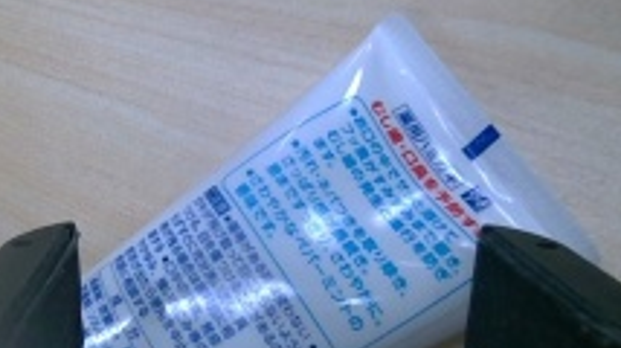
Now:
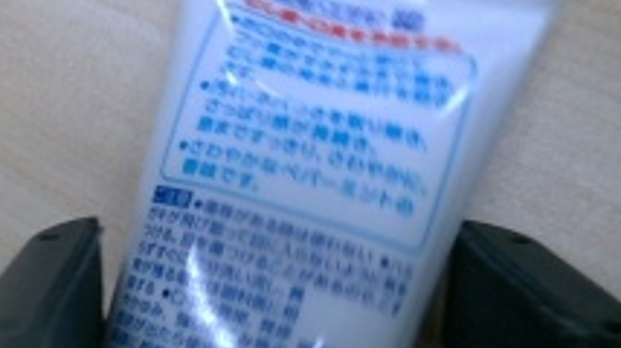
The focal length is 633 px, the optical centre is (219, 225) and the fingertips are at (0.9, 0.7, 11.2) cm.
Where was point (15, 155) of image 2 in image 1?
[27, 212]
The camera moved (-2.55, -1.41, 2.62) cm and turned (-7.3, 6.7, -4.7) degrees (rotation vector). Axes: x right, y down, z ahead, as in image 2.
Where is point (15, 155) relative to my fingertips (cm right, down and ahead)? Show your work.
Match in image 1: (27, 212)
Lens distortion: small
Without the rotation = (27, 212) rotated by (7.3, -6.7, 4.7) degrees = (-55, 108)
Parallax in x = -55 − 15 = -70 px
Pixels from centre = -55 − 219 = -274 px
Depth = (focal length × move right − pixels from centre × move ahead) ÷ parallax = (633 × (-2.55) − (-274) × 2.62) ÷ (-70) = (-1614.15 − (-717.88)) ÷ (-70) = -896.27 ÷ (-70) = 12.8 cm
Right of the camera = (x − centre x) × depth ÷ focal length = (15 − 219) × 12.8 ÷ 633 = -4.1 cm
Down from the camera = (y − centre y) × depth ÷ focal length = (155 − 225) × 12.8 ÷ 633 = -1.4 cm
Offset = (right, down, depth) − fingertips = (-4.1, -1.4, 12.8) − (0.9, 0.7, 11.2) = (-5.0, -2.1, 1.6) cm
Between the fingers? no
